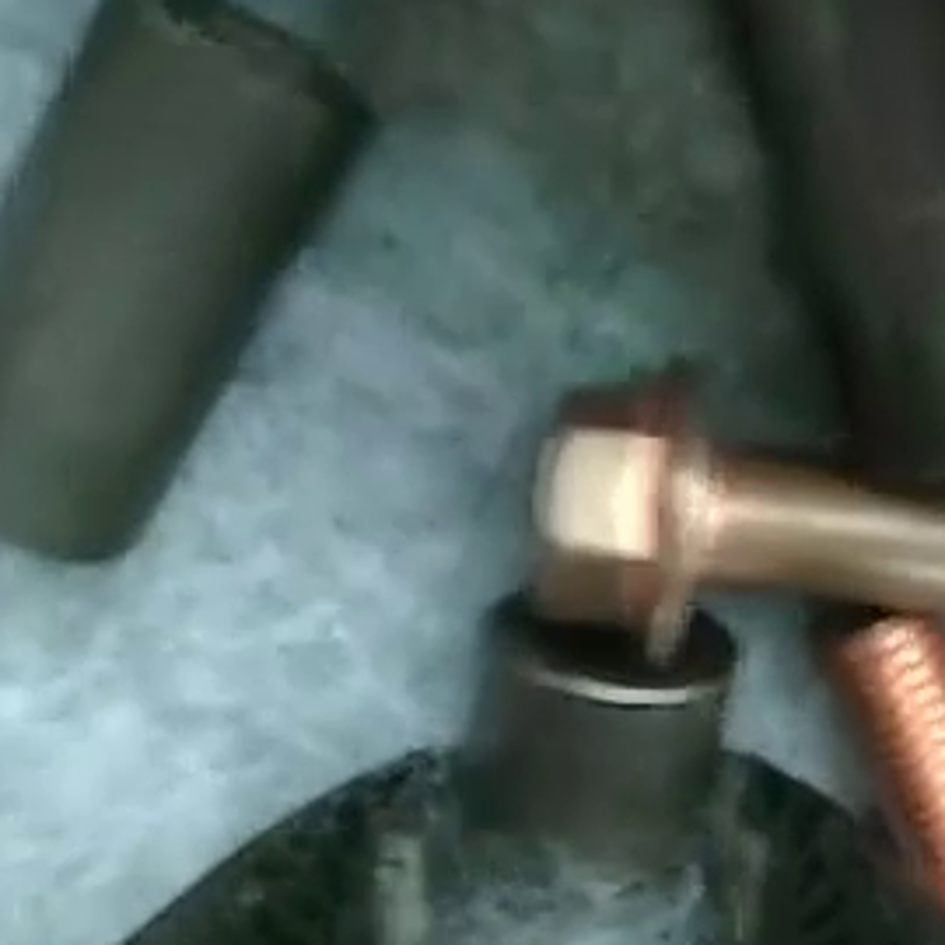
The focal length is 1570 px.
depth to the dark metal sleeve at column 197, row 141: 9 cm
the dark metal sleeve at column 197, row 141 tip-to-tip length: 3 cm
